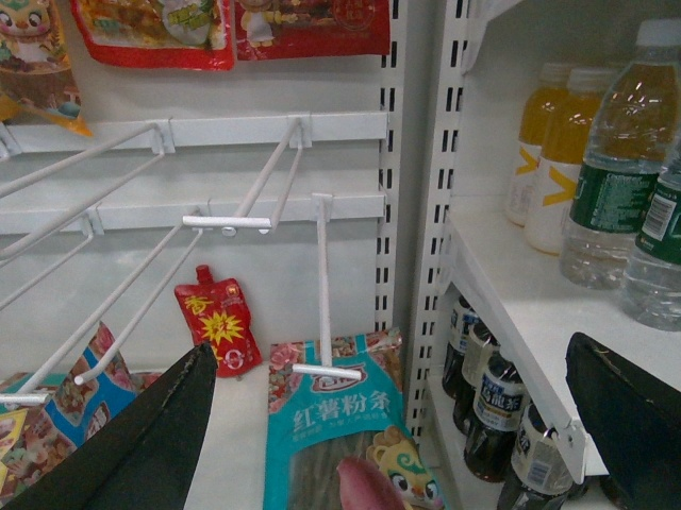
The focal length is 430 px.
Measure the straight-line distance from the spot at pixel (106, 40) to the teal snack packet @ (341, 425). I need it in m. Number only.
0.475

Measure the straight-line distance from the spot at pixel (153, 103) to the spot at pixel (660, 367). I need it in m. Number only.
0.529

Measure the straight-line distance from the spot at pixel (619, 142) to the spot at pixel (316, 392). I need it in m. Number only.
0.437

